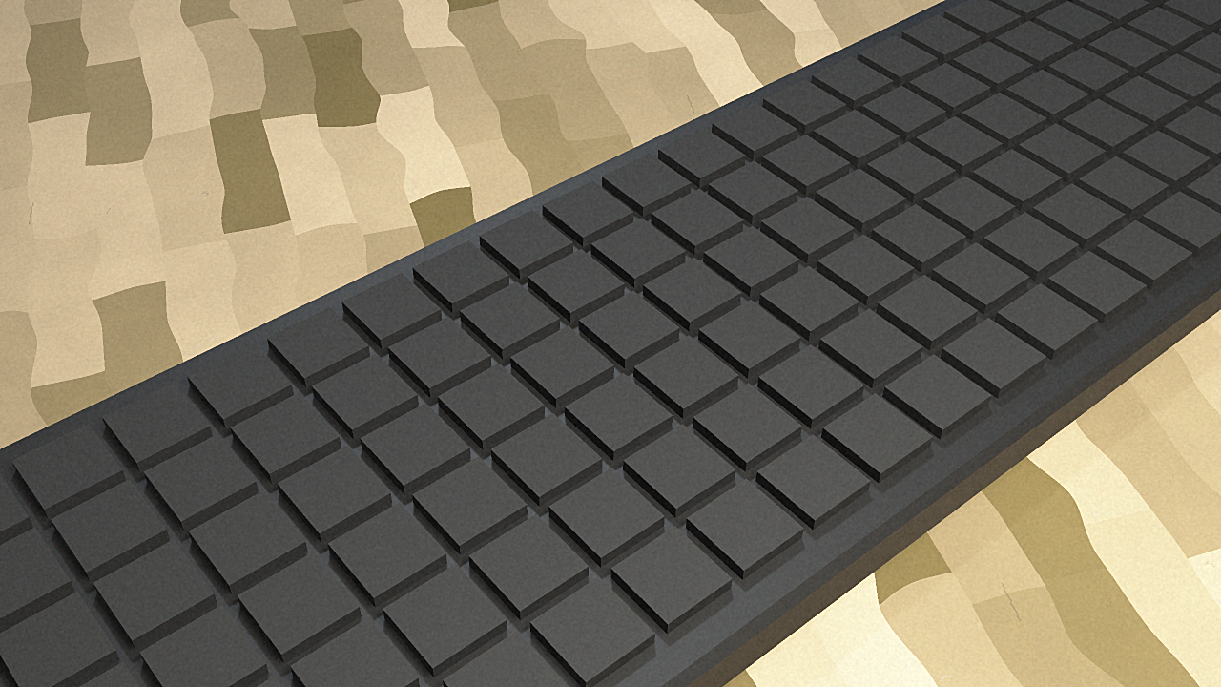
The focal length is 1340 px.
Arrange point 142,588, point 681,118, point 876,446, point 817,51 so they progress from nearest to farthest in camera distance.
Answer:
point 142,588, point 876,446, point 681,118, point 817,51

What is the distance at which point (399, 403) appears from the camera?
0.916 feet

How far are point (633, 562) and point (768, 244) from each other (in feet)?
0.328

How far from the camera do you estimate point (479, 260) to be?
313mm

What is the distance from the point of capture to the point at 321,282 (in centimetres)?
33.2

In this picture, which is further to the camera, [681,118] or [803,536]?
[681,118]

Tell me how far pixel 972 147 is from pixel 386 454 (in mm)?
178

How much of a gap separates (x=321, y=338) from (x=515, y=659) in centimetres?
9.3

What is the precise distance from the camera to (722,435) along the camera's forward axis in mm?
274

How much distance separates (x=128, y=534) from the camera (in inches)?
9.96

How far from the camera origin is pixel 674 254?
1.037 feet

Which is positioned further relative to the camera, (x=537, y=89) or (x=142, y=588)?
(x=537, y=89)

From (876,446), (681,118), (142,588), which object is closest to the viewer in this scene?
(142,588)

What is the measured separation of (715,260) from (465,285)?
5.9cm

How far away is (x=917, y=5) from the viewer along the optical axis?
43.6 cm

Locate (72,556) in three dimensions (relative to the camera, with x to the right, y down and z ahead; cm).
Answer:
(-10.2, 4.0, 25.3)

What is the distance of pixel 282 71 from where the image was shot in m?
0.400

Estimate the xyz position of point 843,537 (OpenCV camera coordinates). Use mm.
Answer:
(45, 38, 260)

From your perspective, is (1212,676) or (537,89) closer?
(1212,676)

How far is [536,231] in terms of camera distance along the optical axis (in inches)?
12.64

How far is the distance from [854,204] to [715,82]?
8.7cm

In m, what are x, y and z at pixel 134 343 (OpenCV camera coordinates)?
(-0.112, 0.000, 0.315)

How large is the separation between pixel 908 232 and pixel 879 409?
6.1cm
